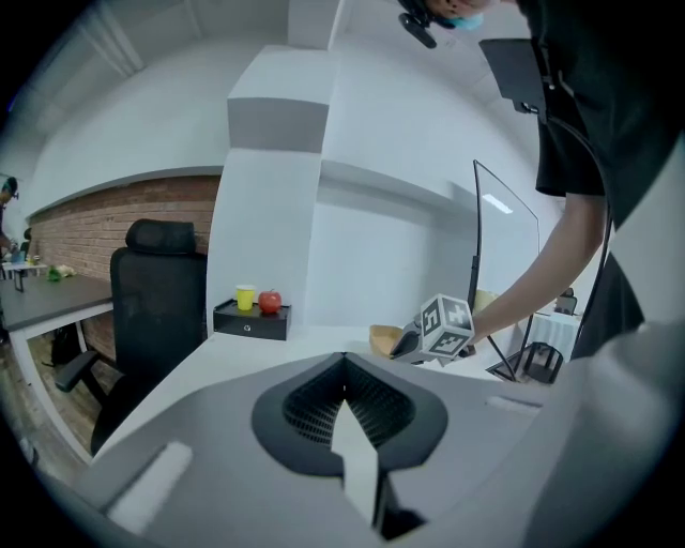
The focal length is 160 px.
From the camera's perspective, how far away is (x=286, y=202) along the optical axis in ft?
1.966

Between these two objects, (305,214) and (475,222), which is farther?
(475,222)

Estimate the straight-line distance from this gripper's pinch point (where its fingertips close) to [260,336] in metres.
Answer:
0.470

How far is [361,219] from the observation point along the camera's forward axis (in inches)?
34.03

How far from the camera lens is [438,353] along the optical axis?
23.2 centimetres

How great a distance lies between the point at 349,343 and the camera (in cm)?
54.0

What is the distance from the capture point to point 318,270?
83.2 cm

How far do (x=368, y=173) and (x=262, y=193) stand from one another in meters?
0.504

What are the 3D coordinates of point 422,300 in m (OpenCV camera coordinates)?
(0.523, 0.179, 0.991)

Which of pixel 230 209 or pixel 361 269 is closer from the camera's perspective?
pixel 230 209

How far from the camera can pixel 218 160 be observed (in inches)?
22.16

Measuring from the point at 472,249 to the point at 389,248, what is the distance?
2.566ft

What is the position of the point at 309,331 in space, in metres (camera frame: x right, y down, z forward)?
(-0.124, 0.224, 0.596)

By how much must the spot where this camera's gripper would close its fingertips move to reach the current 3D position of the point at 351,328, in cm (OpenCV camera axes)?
(3.3, 18.7, 57.3)

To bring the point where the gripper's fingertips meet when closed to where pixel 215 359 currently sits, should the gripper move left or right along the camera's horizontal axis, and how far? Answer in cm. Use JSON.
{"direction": "left", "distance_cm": 32.0}

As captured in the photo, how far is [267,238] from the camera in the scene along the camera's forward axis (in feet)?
1.945

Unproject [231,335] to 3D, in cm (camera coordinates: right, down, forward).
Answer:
(-35.5, 20.2, 44.4)

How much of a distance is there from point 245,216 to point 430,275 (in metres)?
1.083

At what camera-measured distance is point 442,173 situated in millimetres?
802

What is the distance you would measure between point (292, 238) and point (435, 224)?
0.916m

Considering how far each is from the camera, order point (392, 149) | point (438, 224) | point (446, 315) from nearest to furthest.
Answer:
point (446, 315) < point (392, 149) < point (438, 224)

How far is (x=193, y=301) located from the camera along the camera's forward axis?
569 mm

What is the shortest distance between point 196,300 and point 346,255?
2.503 feet

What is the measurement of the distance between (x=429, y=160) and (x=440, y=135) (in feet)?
0.978

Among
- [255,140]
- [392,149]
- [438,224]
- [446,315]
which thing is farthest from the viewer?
[438,224]

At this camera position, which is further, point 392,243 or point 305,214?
point 392,243

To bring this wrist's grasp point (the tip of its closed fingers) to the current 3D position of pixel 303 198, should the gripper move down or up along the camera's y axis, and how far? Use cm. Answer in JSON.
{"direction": "up", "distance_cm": 35.5}
